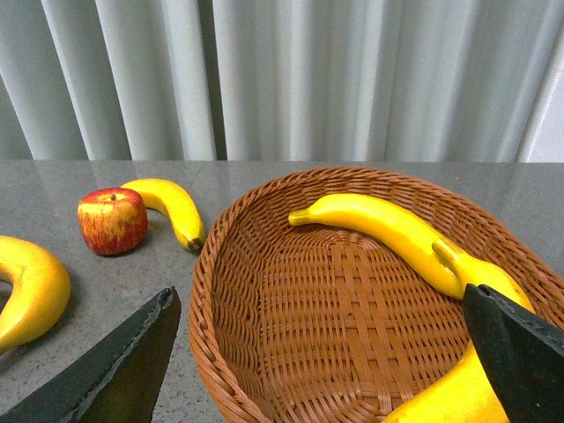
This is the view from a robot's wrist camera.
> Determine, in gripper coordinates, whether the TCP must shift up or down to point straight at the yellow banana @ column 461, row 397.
Down.
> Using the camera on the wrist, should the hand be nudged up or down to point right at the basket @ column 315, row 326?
Down.
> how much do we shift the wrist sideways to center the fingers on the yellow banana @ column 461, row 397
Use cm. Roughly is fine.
8 cm right.
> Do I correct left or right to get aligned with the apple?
Left.
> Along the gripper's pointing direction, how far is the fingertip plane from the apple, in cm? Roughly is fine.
23 cm.
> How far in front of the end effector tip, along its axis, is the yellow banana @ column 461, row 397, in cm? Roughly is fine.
3 cm.
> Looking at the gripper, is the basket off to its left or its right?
Right.
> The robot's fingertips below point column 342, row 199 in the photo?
Yes.
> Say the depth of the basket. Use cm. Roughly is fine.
28 cm.
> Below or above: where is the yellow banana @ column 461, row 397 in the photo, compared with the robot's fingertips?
Below.
